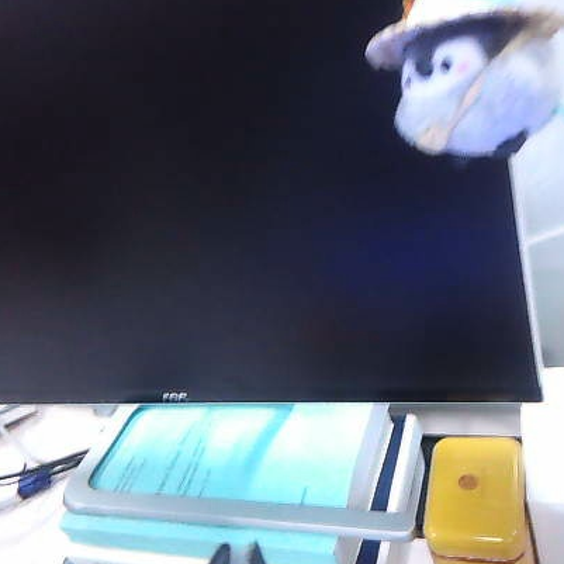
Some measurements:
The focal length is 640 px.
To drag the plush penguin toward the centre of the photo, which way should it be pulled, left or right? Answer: Left.
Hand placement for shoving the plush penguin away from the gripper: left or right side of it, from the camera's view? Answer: Left.
